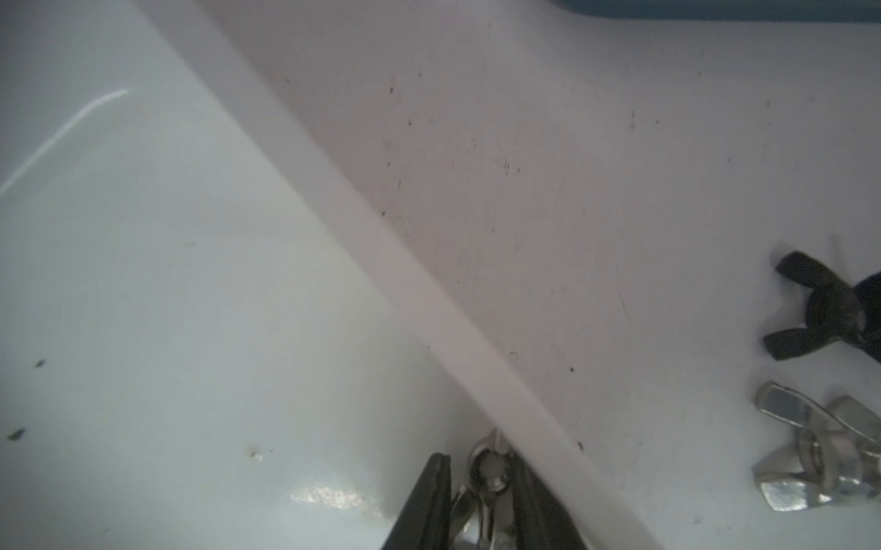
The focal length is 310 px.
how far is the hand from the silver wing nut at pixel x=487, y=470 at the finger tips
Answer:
1.0 centimeters
